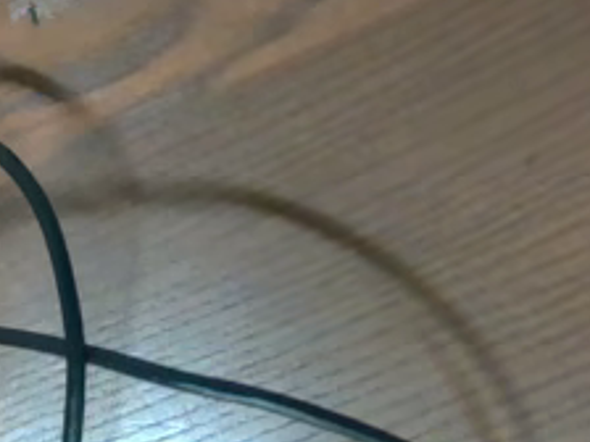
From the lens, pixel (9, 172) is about 23.5 centimeters away.
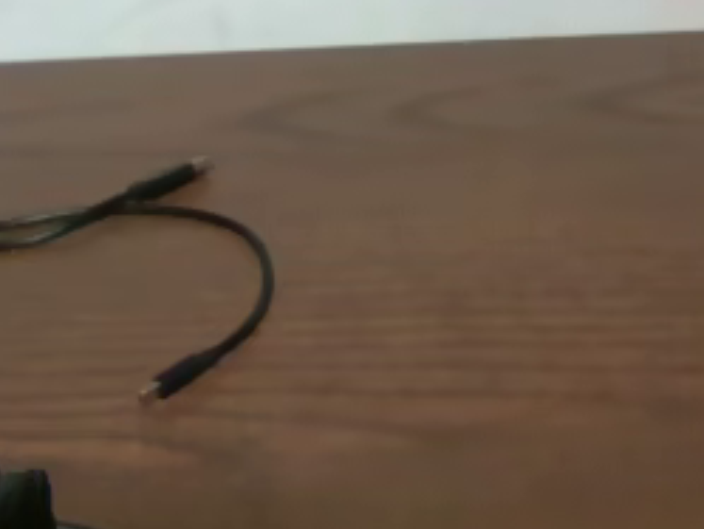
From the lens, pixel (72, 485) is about 32.6 centimeters away.
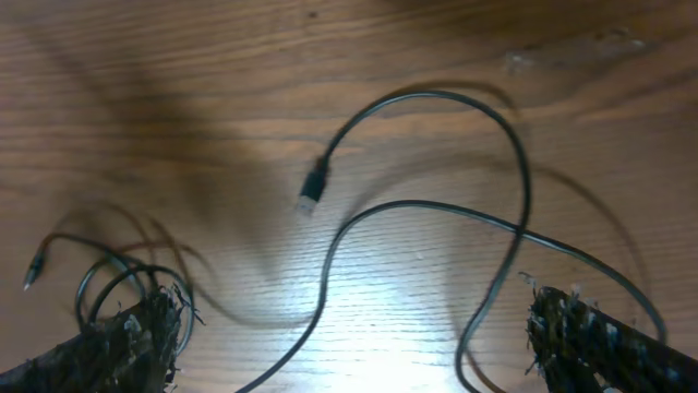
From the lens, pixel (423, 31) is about 23.3 centimeters away.
